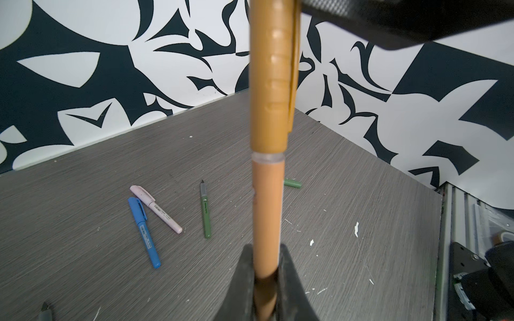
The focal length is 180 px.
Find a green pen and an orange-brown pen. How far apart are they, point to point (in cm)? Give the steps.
Green pen: pixel (206, 211), depth ~ 35.0 cm
Orange-brown pen: pixel (266, 211), depth ~ 6.5 cm
Difference across the image ~ 13.9 cm
Depth difference = 35.0 - 6.5 = 28.5 cm
Straight-line distance = sqrt(difference across the image**2 + depth difference**2) = sqrt(13.9**2 + 28.5**2) = 31.7 cm
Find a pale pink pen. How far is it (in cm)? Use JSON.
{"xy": [155, 209], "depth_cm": 33.7}
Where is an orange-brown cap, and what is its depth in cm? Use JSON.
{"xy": [271, 83], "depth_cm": 5.3}
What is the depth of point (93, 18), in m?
0.355
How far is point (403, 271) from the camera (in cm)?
34.6
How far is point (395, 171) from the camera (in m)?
0.550
